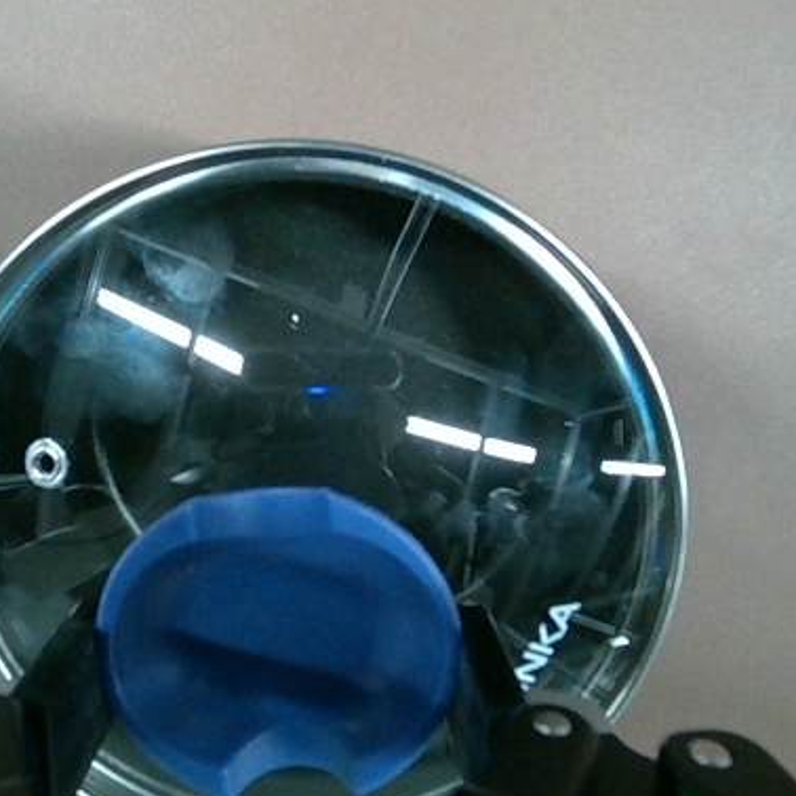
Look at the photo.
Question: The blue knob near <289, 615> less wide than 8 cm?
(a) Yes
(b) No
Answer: (a)

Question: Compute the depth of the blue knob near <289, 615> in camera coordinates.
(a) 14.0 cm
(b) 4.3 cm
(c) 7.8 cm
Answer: (a)

